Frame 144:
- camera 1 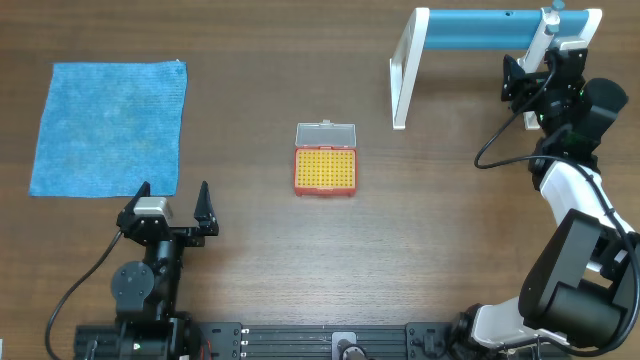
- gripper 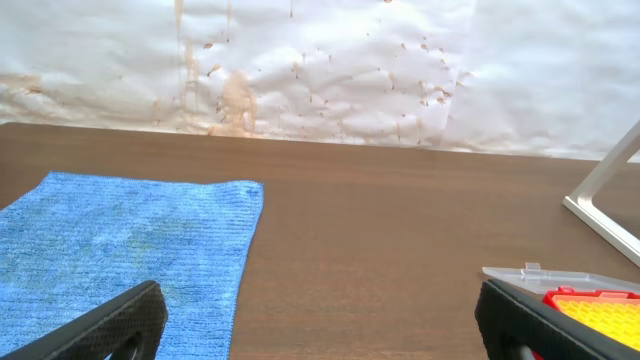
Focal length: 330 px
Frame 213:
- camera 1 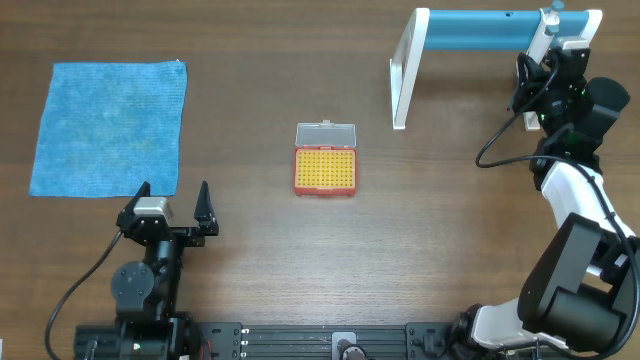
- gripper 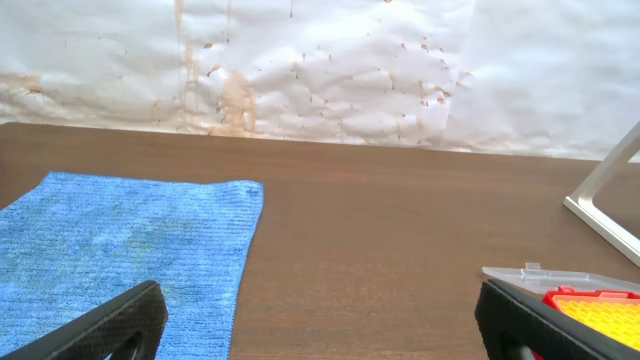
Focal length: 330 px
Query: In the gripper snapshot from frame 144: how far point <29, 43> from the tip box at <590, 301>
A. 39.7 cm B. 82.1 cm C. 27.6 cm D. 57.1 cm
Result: B.
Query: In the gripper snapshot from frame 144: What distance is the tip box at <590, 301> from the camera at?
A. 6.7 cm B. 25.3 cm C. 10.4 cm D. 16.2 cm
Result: B.
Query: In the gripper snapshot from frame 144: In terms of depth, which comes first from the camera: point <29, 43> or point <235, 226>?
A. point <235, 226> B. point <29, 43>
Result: A.
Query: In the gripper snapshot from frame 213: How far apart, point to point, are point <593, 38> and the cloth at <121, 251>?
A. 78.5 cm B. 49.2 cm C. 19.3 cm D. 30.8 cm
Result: A.
